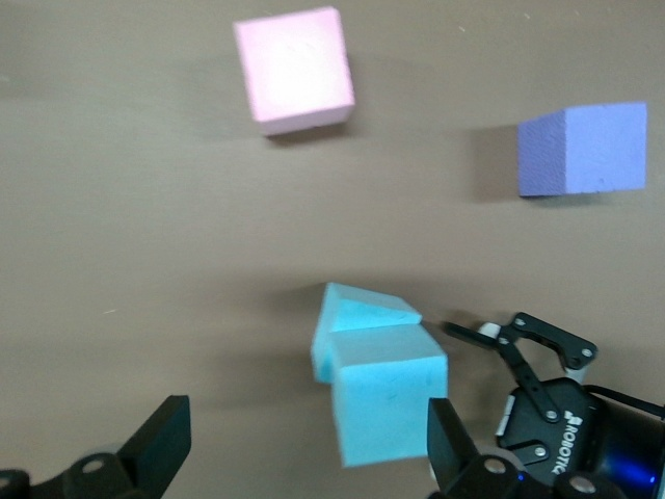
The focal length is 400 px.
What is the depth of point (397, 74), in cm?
30.8
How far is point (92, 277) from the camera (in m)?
0.304
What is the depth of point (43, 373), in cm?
31.0
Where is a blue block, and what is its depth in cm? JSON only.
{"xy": [587, 148], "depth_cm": 26.8}
